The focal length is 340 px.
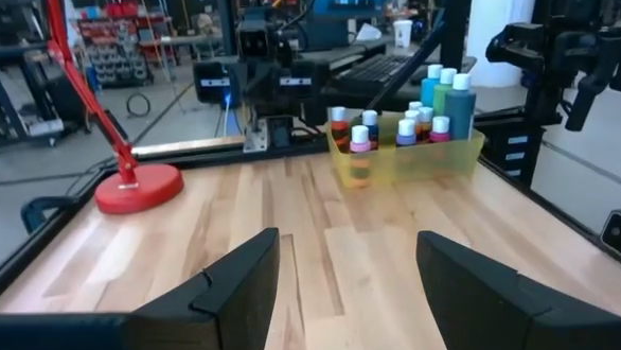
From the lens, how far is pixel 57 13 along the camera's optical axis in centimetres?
55.9

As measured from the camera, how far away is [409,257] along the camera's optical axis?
0.418m

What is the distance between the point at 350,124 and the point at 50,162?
134.47 inches

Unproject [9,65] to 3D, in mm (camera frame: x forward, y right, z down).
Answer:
(3246, -2798, -1017)

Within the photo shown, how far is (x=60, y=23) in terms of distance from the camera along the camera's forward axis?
569mm

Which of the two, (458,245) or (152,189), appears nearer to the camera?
(458,245)

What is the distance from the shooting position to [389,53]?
1.249m

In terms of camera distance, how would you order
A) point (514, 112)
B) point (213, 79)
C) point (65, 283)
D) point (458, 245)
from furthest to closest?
point (514, 112) > point (213, 79) > point (65, 283) > point (458, 245)

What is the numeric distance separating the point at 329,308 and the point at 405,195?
0.260 metres

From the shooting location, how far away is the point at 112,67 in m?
5.330

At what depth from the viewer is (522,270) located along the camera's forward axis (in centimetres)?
37.8

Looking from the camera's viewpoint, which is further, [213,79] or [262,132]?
[262,132]

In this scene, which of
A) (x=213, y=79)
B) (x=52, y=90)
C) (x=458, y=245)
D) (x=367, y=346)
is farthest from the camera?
(x=52, y=90)

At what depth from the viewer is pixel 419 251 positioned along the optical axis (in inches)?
4.11

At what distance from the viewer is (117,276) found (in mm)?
433

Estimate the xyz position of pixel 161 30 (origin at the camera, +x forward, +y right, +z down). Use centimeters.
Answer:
(541.7, -231.6, -225.2)

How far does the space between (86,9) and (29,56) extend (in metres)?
2.107

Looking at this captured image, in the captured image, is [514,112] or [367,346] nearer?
[367,346]

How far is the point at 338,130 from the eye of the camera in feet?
2.220

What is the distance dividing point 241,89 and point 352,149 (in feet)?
0.663

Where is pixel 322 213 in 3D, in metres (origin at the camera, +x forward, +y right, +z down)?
(0.523, 0.019, 0.059)

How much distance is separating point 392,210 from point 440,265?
43.8cm

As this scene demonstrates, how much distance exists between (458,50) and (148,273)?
2.114 ft
